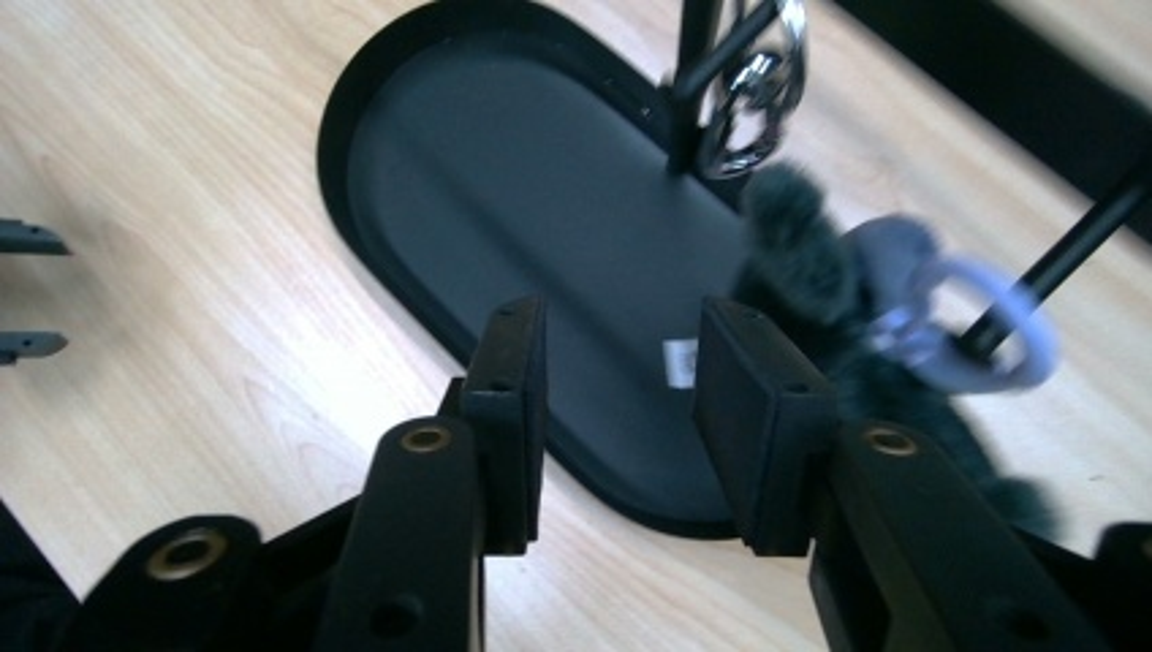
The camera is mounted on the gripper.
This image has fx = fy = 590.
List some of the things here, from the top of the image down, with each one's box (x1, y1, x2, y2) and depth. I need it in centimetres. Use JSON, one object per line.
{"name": "black oval tray", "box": [318, 3, 744, 538], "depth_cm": 30.5}
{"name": "black metal stand", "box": [959, 149, 1152, 359], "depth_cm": 9.6}

